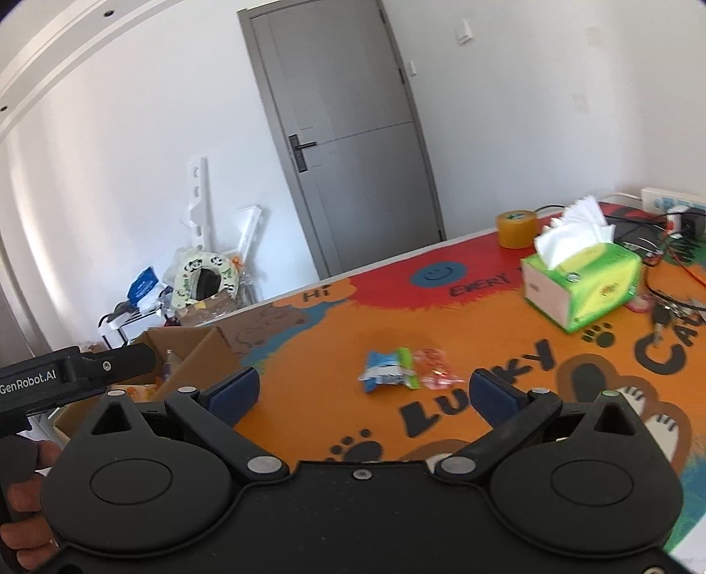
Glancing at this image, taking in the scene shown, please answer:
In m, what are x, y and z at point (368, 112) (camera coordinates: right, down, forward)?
(0.034, -1.053, 1.748)

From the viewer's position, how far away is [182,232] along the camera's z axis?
1.807 metres

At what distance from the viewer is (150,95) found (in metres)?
1.439

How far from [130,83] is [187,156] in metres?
0.704

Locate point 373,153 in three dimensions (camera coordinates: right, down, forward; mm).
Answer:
(66, -819, 1850)

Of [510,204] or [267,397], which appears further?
[510,204]

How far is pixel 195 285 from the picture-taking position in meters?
1.650

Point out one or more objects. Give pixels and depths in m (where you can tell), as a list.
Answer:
- yellow tape roll (516, 230): 0.521 m
- power strip (671, 199)
- green tissue box (583, 283): 0.284 m

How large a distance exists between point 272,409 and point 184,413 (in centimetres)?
29.1

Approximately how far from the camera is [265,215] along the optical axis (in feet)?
6.149

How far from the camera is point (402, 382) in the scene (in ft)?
1.051

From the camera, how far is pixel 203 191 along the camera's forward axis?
1.716 meters

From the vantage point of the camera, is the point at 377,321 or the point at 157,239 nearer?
the point at 377,321

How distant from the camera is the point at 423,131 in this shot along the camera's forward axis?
5.906ft

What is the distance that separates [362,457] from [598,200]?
86.3cm

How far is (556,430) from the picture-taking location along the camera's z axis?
77 mm

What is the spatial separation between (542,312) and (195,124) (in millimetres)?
1989

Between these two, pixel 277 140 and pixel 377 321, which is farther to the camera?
pixel 277 140
